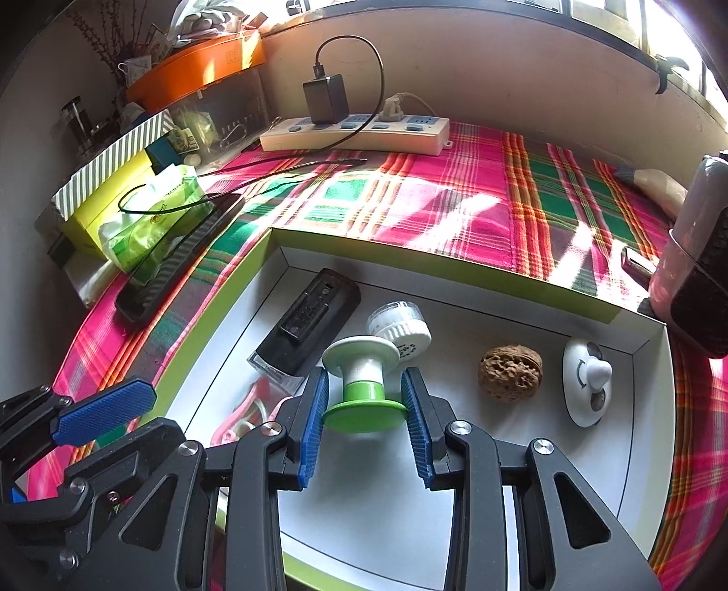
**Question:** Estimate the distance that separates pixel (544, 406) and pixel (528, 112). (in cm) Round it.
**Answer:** 41 cm

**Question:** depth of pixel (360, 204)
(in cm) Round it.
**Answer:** 22 cm

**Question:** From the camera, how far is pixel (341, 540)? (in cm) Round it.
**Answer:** 9 cm

